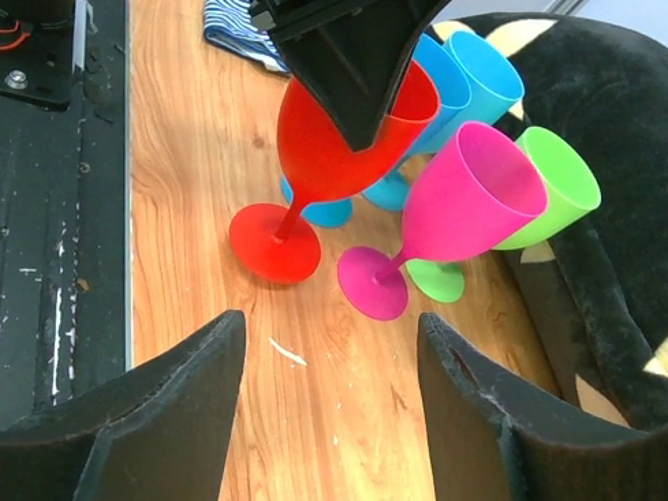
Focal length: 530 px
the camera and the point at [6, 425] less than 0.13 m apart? No
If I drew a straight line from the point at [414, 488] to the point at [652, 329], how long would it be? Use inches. 8.6 in
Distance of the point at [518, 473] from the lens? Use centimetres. 6.0 cm
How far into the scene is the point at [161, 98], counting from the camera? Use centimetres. 46.8 cm
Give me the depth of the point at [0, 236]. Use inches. 13.2 in
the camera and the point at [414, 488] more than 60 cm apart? No
